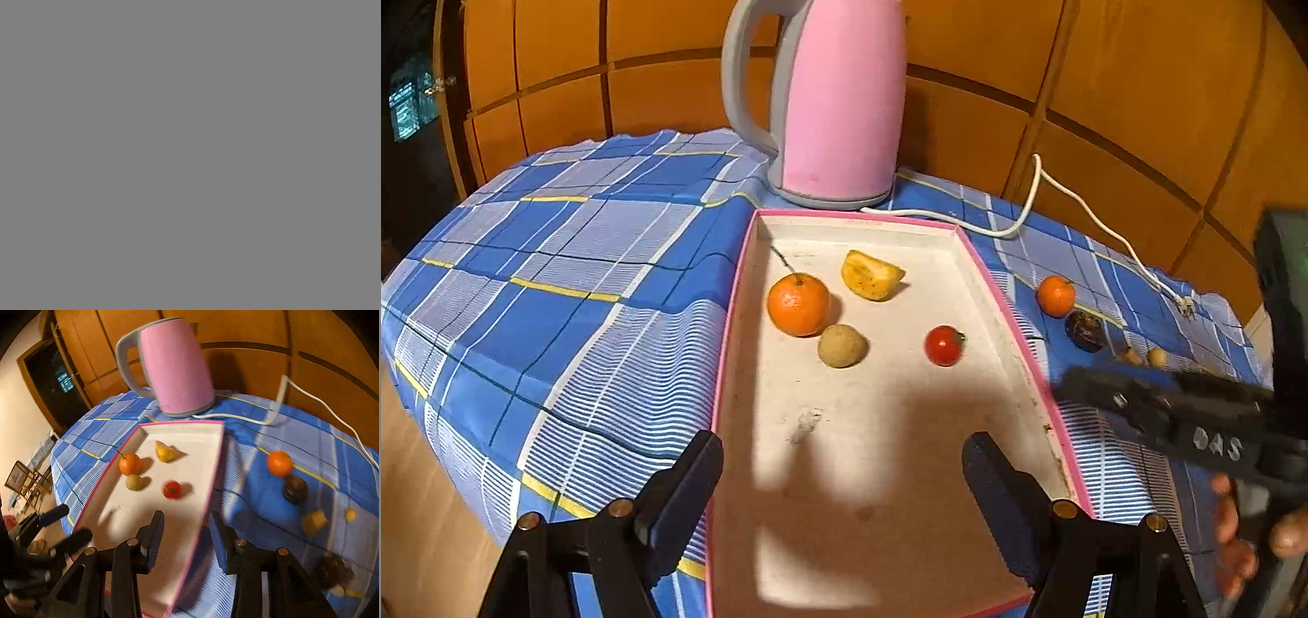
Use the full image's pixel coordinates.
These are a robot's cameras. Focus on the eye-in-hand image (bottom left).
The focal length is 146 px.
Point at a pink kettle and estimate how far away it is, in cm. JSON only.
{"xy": [175, 364], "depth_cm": 22.7}
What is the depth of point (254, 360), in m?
0.264
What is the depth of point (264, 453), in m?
0.212
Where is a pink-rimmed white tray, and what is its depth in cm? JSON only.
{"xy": [217, 461], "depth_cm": 19.0}
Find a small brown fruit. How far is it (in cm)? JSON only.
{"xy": [134, 482], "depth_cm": 21.2}
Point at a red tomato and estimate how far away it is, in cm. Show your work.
Pixel: (172, 489)
Edges: (162, 489), (182, 490)
Span in the image = sqrt((182 - 162)^2 + (490 - 489)^2) = 20 px
True span: about 2.6 cm
Distance = focal length * true span / span in the image = 146 * 2.6 / 20 = 19.0 cm
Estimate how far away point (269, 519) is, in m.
0.157
